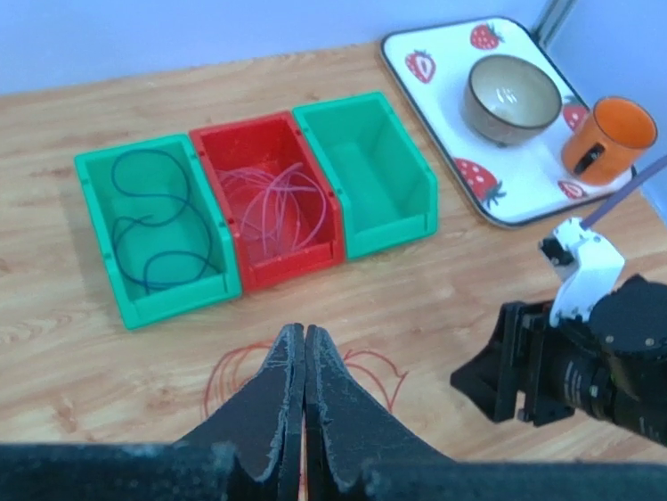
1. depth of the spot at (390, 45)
863 mm
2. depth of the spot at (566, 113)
874 mm
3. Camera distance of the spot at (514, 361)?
454 mm
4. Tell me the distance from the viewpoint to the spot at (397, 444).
79 mm
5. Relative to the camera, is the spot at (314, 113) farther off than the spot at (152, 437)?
Yep
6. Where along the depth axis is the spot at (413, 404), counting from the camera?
600 mm
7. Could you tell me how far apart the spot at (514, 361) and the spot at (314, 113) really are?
370 mm
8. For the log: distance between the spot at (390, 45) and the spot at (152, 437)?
634 mm
